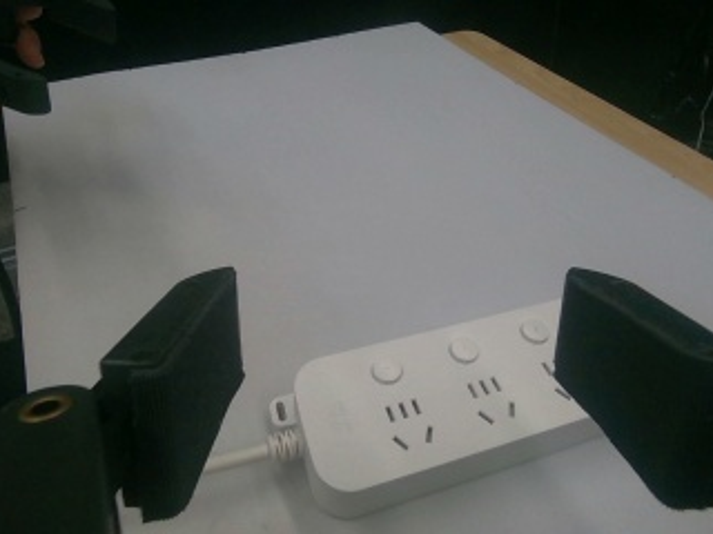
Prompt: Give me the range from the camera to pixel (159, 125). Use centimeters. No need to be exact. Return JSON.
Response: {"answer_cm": 44}

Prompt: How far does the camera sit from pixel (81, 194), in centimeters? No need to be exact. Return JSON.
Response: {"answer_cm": 37}

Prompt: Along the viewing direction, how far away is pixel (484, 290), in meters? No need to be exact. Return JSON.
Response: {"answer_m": 0.33}

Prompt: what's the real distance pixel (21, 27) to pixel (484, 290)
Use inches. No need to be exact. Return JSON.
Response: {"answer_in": 13}

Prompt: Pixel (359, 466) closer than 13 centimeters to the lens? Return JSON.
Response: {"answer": false}

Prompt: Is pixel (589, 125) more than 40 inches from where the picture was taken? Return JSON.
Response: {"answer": false}

